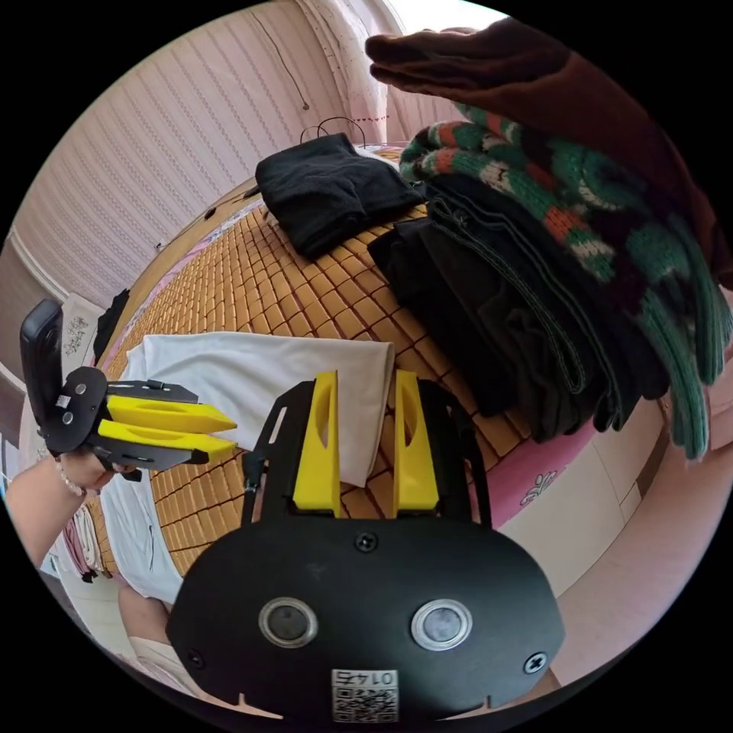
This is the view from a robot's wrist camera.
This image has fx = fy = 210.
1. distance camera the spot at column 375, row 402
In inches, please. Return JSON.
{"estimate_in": 7.1}
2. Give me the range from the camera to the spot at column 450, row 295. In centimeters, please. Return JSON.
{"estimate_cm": 16.4}
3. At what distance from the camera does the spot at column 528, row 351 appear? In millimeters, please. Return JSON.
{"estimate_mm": 112}
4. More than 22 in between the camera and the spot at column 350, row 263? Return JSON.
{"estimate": false}
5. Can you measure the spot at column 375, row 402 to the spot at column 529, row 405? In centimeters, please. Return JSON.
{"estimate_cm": 11.8}
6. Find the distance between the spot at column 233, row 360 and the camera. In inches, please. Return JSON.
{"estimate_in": 9.5}
